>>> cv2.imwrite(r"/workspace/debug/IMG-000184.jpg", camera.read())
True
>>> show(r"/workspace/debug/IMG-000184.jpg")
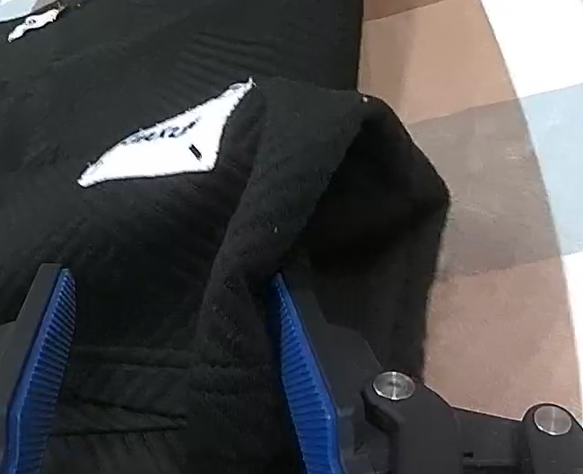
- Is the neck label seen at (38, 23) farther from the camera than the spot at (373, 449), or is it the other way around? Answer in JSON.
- {"answer": "neck label seen at (38, 23)"}
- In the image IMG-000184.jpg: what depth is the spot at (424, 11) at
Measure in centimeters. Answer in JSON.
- {"answer_cm": 23.8}
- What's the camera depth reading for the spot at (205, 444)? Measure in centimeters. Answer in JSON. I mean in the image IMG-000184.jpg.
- {"answer_cm": 12.7}
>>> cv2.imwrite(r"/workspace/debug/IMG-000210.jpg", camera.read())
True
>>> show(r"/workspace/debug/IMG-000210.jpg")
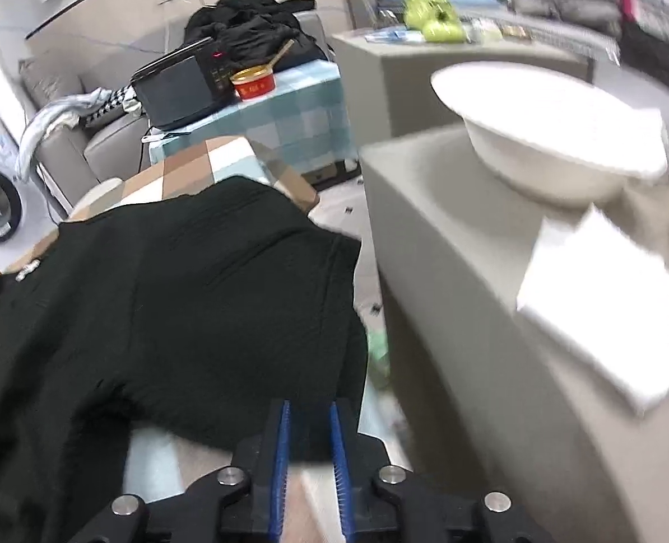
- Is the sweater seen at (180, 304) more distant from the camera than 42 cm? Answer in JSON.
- {"answer": false}
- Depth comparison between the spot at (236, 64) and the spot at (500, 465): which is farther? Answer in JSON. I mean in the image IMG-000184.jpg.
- {"answer": "spot at (236, 64)"}
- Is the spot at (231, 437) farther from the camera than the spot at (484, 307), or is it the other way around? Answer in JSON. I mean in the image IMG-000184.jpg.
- {"answer": "spot at (484, 307)"}
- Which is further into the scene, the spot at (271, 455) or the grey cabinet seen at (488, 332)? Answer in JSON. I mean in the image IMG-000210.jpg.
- {"answer": "grey cabinet seen at (488, 332)"}
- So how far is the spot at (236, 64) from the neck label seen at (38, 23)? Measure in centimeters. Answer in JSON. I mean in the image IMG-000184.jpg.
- {"answer_cm": 24.1}
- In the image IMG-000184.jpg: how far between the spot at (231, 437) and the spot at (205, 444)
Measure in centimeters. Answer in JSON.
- {"answer_cm": 0.8}
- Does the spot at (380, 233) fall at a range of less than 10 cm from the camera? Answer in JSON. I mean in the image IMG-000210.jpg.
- {"answer": false}
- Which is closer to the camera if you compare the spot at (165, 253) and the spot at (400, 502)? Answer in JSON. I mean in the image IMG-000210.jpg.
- {"answer": "spot at (400, 502)"}
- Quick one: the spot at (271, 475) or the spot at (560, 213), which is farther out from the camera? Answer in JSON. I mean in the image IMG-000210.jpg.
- {"answer": "spot at (560, 213)"}
